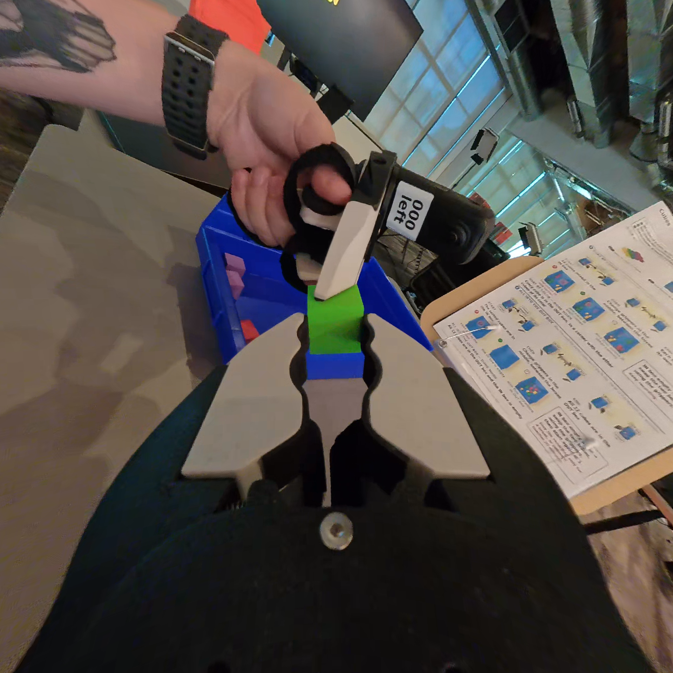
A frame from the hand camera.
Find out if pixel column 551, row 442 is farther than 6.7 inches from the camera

yes

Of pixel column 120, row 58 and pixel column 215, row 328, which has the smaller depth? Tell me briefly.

Pixel column 120, row 58 is closer.

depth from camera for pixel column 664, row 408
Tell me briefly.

The depth is 14.3 inches.

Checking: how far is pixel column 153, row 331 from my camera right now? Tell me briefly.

The camera is 10.9 inches from pixel column 153, row 331.

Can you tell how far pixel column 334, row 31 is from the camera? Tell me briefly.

Maybe 105.6 inches.

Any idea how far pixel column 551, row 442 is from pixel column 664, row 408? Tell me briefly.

Just about 5.6 inches.

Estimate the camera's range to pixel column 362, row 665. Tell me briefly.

1.5 inches from the camera.

